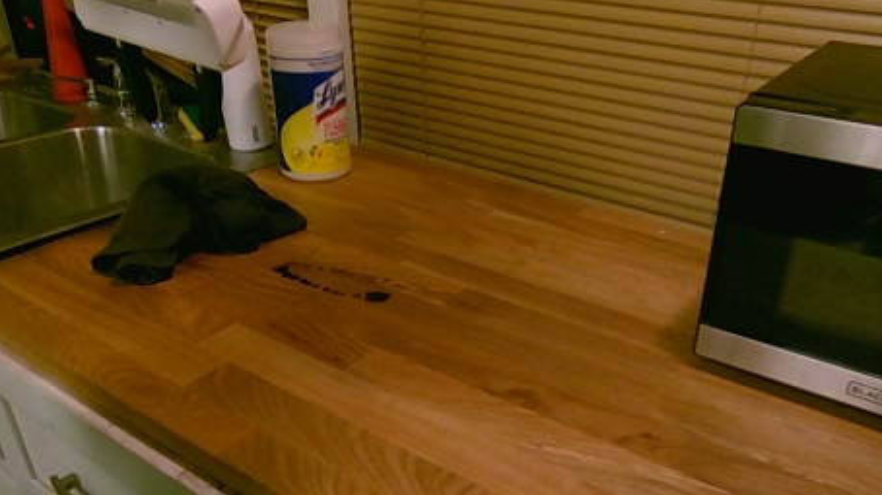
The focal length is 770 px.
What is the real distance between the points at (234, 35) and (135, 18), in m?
0.113
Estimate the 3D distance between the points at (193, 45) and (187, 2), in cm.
4.5
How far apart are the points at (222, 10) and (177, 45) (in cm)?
7.2
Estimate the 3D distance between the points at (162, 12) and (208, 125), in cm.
11.9
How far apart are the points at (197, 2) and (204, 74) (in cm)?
8.4
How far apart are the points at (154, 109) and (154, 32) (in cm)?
11.9
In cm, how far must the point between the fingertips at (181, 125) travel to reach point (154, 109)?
4.0
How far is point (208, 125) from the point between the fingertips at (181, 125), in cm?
5.5
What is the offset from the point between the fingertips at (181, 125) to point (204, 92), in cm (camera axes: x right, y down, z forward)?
4.8, -1.7, -6.5
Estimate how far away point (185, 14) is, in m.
0.735
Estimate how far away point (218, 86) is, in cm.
80.4
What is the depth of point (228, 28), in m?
0.731
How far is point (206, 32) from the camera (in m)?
0.731
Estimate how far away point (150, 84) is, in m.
0.848
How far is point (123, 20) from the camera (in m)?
0.776
